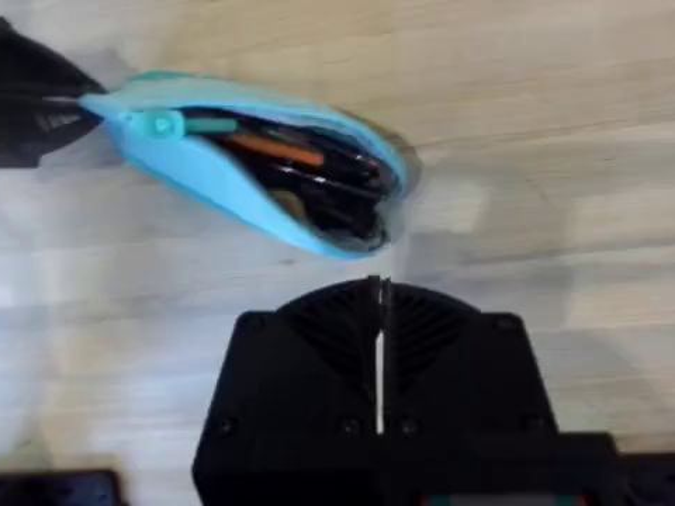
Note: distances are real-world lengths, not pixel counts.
how far the point at [301, 207] from the point at [672, 238] Answer: As the crow flies, the point at [301, 207] to the point at [672, 238] is 27.3 centimetres.
Tell me how far into the scene the point at [218, 232] sits, measured from the camera. Answer: Looking through the camera, the point at [218, 232] is about 42.4 centimetres away.
In this picture, how far from the camera is the point at [290, 55]? Answer: The estimated depth of the point at [290, 55] from the camera is 39.9 centimetres.
How far away from the viewer does the point at [301, 207] sit? Answer: The point at [301, 207] has a depth from the camera of 37.7 centimetres.
Work out how far the point at [259, 131] is from the camera's viewpoint. Answer: The point at [259, 131] appears at a camera distance of 36.7 centimetres.
For the log: distance between the point at [290, 55] and the point at [218, 232]? Answer: The distance of the point at [290, 55] from the point at [218, 232] is about 15.1 centimetres.
